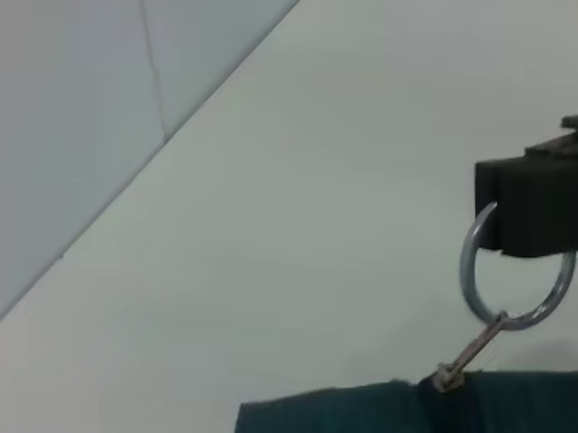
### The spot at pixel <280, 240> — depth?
~55.1 cm

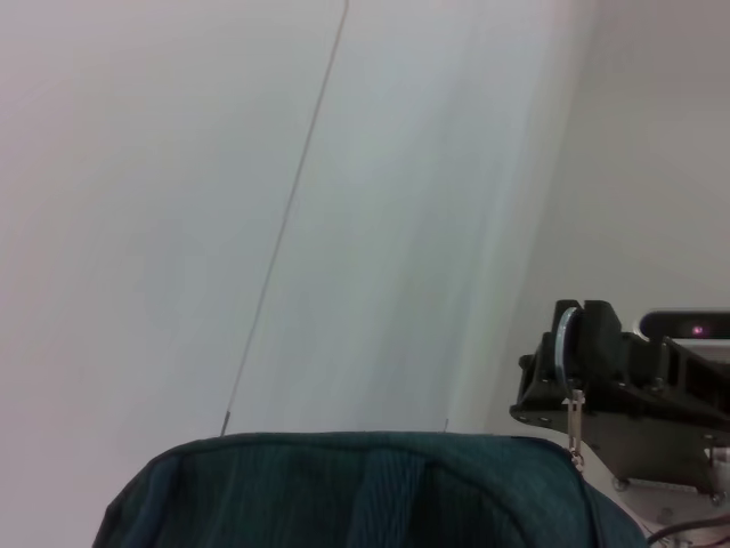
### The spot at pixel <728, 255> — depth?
~135.7 cm

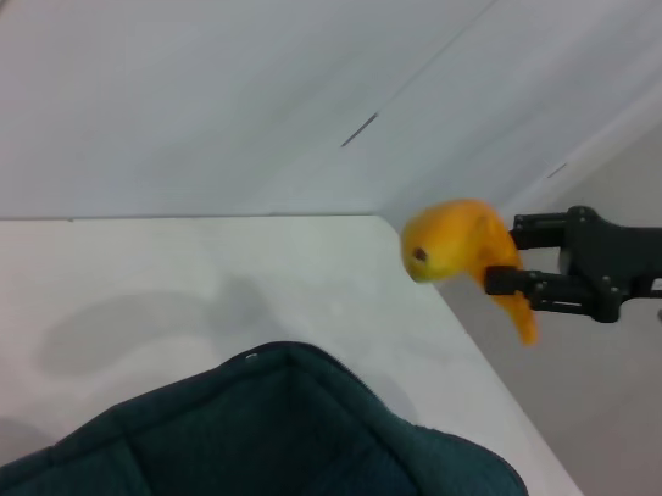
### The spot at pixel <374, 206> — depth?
~88.1 cm

